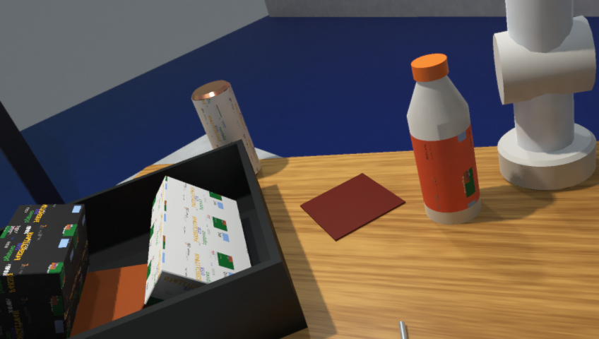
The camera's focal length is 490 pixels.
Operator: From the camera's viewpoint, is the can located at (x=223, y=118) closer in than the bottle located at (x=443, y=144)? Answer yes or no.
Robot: no
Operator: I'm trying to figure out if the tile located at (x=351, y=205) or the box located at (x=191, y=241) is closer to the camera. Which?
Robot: the box
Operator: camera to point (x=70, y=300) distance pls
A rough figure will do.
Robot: around 454 mm
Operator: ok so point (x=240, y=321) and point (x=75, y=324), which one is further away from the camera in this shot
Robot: point (x=75, y=324)
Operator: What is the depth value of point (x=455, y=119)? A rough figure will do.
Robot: around 420 mm
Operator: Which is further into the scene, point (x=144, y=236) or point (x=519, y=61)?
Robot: point (x=144, y=236)
